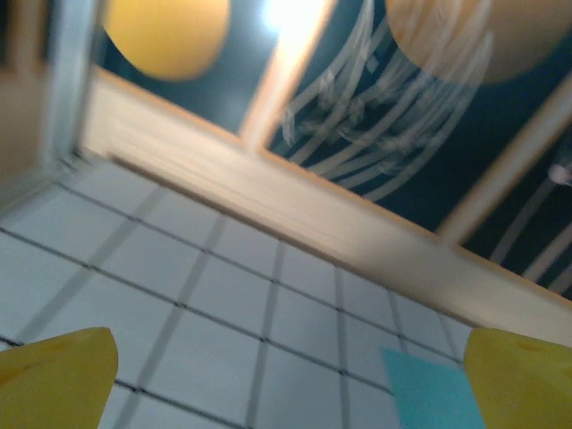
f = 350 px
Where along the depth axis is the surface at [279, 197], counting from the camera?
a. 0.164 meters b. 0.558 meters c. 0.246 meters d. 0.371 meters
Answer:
b. 0.558 meters
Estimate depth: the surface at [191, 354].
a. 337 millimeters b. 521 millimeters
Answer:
a. 337 millimeters
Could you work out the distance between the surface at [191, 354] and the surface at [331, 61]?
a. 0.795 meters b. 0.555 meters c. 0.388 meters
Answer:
c. 0.388 meters
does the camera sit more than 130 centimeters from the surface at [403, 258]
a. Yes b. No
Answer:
b. No
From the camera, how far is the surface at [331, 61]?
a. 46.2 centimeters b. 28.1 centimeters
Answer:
a. 46.2 centimeters
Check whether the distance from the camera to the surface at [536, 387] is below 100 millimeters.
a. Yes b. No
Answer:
a. Yes
